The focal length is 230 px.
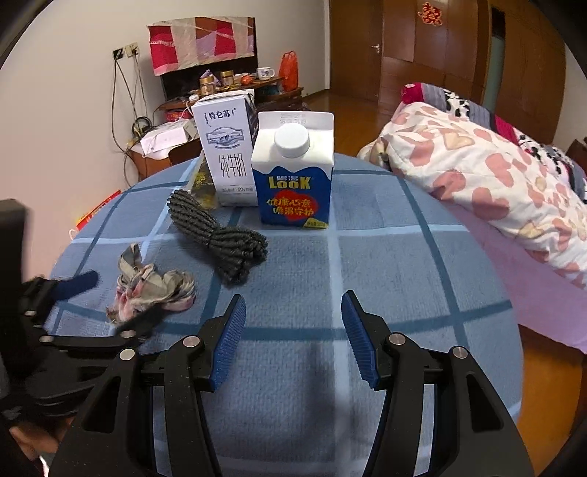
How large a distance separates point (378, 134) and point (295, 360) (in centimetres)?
238.8

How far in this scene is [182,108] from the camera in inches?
42.25

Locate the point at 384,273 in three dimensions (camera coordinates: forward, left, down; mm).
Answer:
(188, -83, 29)

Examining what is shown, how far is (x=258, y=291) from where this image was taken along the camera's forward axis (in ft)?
0.62

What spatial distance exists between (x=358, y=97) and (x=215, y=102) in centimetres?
373.0

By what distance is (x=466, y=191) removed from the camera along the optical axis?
0.42m

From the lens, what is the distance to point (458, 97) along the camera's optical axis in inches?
34.44

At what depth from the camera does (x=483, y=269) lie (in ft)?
0.56

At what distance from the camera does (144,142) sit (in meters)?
0.84

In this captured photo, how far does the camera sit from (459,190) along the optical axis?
43.0cm

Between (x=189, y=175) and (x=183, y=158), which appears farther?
(x=183, y=158)

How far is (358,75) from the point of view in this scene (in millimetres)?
2713

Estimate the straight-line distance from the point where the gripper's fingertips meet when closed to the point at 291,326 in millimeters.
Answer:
46

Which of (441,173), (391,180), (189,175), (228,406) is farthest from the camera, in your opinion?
(441,173)

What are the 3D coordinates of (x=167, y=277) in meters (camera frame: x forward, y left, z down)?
(0.168, 0.103, 0.031)

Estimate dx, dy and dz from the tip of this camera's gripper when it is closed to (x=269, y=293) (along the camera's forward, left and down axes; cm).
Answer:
(5.6, 1.8, 0.7)

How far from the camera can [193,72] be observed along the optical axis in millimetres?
1055

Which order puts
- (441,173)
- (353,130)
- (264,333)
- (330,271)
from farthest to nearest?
(353,130) > (441,173) > (330,271) > (264,333)

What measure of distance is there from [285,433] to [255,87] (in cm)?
158.7

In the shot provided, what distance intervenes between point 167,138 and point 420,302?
1.10m

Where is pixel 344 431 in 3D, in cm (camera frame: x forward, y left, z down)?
(10.7, -3.6, 12.6)

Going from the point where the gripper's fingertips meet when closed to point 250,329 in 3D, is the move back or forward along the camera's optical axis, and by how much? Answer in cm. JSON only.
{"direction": "forward", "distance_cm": 3.5}

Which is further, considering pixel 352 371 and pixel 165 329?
pixel 165 329

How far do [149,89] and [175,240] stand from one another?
1407mm

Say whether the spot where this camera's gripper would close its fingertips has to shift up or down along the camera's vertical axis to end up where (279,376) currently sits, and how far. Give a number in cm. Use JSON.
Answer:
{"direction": "down", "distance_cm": 5.8}

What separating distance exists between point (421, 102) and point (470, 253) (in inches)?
47.43

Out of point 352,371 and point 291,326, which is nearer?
point 352,371
